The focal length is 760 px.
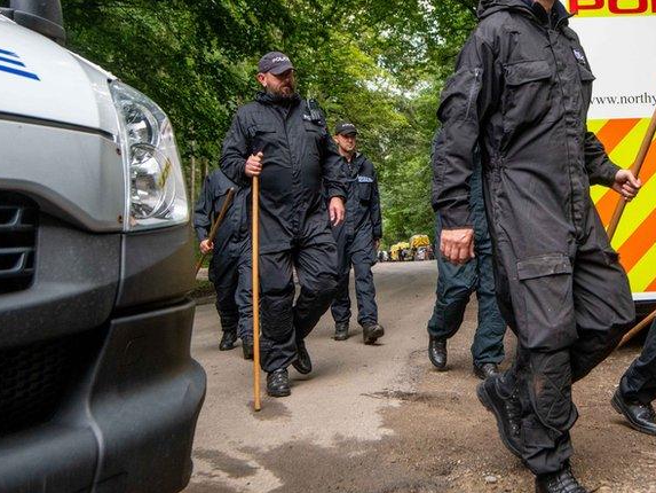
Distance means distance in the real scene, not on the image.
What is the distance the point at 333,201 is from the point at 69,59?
10.0 feet

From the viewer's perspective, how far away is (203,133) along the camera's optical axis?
42.4 feet

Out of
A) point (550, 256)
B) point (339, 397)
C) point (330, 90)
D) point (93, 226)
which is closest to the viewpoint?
point (93, 226)

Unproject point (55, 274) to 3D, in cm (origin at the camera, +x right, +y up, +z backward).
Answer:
(-55, -6, -165)

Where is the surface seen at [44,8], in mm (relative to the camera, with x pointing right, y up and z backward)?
(-904, 765, -2548)

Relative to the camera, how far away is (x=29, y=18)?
247 cm

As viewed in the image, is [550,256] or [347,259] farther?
[347,259]

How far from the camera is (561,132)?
109 inches

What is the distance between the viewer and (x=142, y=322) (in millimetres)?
1789

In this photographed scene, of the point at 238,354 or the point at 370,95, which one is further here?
the point at 370,95

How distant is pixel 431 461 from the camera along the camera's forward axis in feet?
10.9

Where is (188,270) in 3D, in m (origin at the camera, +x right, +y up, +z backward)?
(-0.34, -0.06, -1.96)

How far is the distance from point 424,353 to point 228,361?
61.7 inches

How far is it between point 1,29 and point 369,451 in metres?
2.39

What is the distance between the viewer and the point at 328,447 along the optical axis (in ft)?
12.1

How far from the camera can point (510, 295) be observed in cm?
279

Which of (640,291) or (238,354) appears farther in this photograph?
(238,354)

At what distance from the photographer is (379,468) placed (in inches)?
131

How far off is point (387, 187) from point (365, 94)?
1320 cm

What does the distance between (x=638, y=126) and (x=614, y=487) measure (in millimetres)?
2826

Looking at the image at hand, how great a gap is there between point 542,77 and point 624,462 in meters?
1.63

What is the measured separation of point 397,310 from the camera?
9.10 meters

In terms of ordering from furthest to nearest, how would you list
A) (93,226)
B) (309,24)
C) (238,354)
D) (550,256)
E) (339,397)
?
1. (309,24)
2. (238,354)
3. (339,397)
4. (550,256)
5. (93,226)
